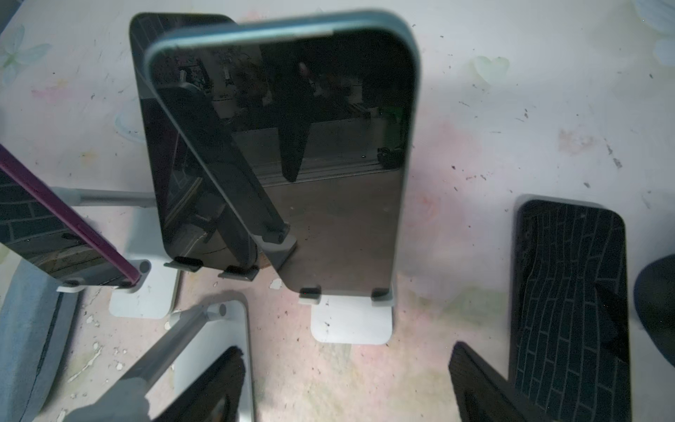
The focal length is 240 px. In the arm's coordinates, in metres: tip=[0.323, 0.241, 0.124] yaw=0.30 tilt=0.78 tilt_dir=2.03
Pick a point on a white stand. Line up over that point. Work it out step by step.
White stand: pixel (352, 325)
Where the gripper would land: (361, 327)
Error right in the image ≈ -0.007 m
Error up in the image ≈ 0.001 m
Image right, in the arm's axes = (cos(yaw), sin(yaw)) = (cos(0.30), sin(0.30)) = (0.955, 0.296)
Image up, in the arm's axes = (-sin(yaw), cos(yaw)) = (-0.296, 0.955)
Move = error right × image right + error up × image up = -0.007 × (0.955, 0.296) + 0.001 × (-0.296, 0.955) = (-0.007, -0.001) m
Goal = tip + move = (0.323, 0.241) + (-0.007, -0.001) = (0.316, 0.240) m
Distance to move = √((-0.007)² + (-0.001)²) = 0.007 m
Lined up before moving (within 0.02 m)? 0.007 < 0.02, so yes
